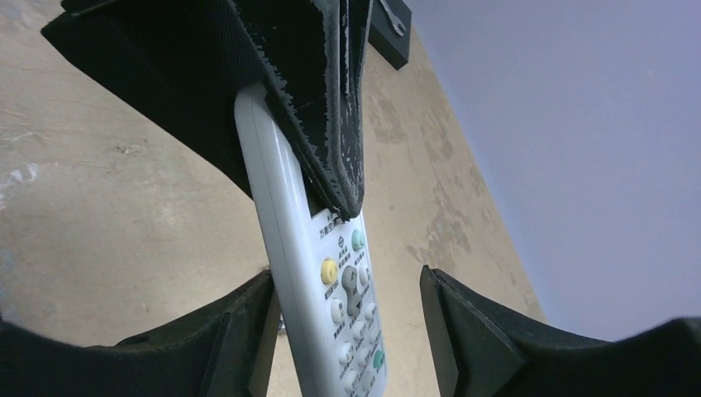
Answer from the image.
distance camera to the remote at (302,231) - 10.1 centimetres
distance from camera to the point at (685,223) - 57.0 centimetres
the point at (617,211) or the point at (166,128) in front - the point at (166,128)
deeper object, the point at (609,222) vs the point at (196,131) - the point at (609,222)
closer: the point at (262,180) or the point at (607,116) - the point at (262,180)
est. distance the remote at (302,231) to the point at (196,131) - 4.0 centimetres
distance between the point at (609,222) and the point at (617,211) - 2.5 centimetres
